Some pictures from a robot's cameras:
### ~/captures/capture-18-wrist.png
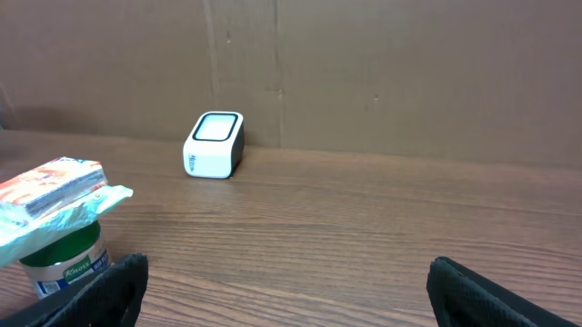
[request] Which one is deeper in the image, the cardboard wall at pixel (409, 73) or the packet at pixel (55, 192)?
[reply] the cardboard wall
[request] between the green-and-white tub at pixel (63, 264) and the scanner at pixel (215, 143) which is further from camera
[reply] the scanner
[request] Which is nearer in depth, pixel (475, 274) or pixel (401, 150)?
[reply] pixel (475, 274)
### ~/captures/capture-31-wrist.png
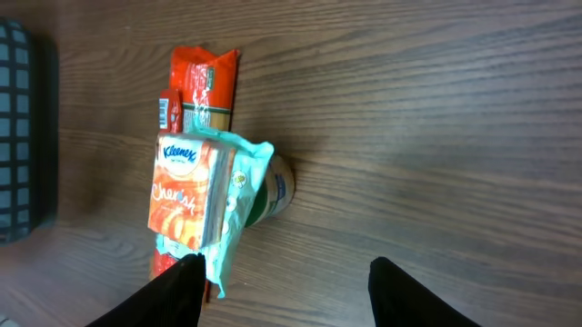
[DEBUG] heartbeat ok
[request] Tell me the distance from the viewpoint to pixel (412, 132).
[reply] 25.6 cm
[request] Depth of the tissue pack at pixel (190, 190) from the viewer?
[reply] 20.0 cm
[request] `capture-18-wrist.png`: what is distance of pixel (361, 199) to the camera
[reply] 46.0 cm
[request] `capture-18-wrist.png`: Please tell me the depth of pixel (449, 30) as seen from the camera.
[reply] 49.3 cm
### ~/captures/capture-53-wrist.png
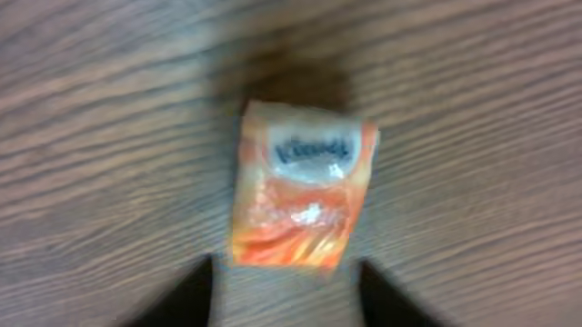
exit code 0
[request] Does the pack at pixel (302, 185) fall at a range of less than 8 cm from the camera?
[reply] no
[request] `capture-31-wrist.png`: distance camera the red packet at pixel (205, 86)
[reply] 31.0 cm
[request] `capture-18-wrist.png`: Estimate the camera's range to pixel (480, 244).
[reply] 36.1 cm
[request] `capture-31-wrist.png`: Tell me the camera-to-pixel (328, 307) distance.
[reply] 30.3 cm
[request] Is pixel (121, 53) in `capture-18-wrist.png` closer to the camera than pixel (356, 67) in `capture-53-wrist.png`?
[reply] no
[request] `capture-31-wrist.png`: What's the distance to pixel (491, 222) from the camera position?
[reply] 23.5 cm
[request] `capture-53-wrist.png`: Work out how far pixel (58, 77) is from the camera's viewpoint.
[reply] 11.6 cm
